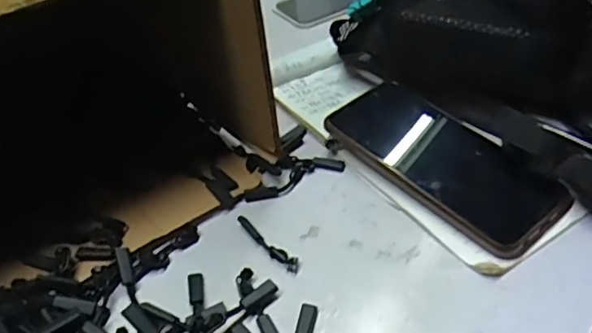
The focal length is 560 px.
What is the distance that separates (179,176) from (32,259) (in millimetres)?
111

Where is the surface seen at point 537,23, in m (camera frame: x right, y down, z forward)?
(0.170, -0.101, 0.398)

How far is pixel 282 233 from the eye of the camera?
37.2cm

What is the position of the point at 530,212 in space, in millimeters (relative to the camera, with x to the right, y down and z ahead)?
(150, 29, 360)

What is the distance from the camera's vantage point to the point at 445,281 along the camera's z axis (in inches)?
13.28

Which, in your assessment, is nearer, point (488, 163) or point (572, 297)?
point (572, 297)

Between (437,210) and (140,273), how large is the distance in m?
0.19

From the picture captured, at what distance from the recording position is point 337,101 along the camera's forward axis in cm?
47.6

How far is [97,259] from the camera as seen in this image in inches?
13.89

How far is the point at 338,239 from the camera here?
366mm

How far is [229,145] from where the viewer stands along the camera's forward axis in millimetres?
440

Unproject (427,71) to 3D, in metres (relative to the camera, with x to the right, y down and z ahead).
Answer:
(0.102, -0.074, 0.438)

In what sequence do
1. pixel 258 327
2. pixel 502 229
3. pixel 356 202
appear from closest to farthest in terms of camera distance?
pixel 258 327 < pixel 502 229 < pixel 356 202

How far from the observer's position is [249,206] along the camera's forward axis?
1.278 ft

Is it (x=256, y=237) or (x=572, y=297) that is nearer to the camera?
(x=572, y=297)

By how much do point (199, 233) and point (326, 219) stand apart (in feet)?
0.28

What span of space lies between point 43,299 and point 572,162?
338mm

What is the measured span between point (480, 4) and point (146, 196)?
27.6cm

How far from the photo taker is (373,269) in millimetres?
347

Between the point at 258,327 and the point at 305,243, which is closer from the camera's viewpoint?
the point at 258,327

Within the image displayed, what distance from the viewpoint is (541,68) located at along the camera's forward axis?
409 mm

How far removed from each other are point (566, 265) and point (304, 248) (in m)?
0.16

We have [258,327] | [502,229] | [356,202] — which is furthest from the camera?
[356,202]
